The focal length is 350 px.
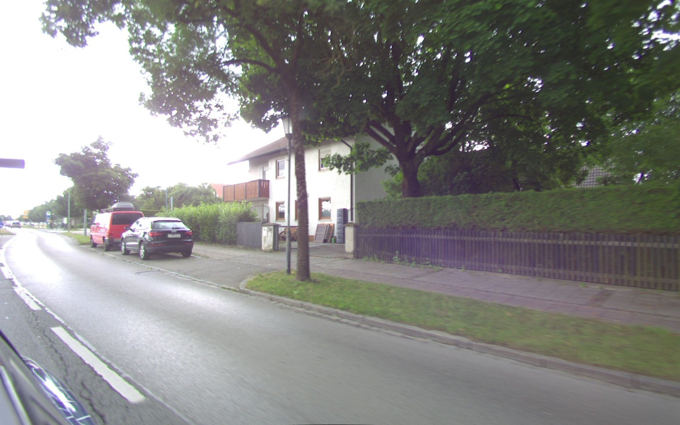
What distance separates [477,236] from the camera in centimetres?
921

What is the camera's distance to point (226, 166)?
89.1 feet

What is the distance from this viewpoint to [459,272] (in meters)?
9.29

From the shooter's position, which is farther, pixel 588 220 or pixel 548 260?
pixel 548 260

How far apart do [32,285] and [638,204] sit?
42.7 feet

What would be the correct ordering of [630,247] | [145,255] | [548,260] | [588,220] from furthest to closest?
[145,255] → [548,260] → [588,220] → [630,247]

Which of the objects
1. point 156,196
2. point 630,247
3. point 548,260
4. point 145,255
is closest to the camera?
point 630,247

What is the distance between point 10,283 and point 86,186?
16.5 metres

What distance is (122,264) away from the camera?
41.7 ft

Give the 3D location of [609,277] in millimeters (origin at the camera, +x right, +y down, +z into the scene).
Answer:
(5554, 1306, 7141)

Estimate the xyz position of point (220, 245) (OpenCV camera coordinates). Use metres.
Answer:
(-6.50, 1.91, 20.08)

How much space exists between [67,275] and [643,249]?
13.6m

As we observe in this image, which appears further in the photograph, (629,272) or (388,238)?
(388,238)

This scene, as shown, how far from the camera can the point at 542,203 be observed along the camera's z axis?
8081 mm

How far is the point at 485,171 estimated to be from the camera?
14802mm

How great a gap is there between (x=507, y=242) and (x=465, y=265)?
1.21 metres

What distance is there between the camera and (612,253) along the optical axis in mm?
7053

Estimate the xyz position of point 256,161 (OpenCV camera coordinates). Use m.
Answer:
(-5.89, -3.65, 26.80)

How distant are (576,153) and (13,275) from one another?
58.0 feet

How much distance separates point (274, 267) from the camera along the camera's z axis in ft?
36.7

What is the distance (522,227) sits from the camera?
8371 mm

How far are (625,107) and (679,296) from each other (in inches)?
172

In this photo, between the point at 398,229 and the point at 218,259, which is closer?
the point at 398,229
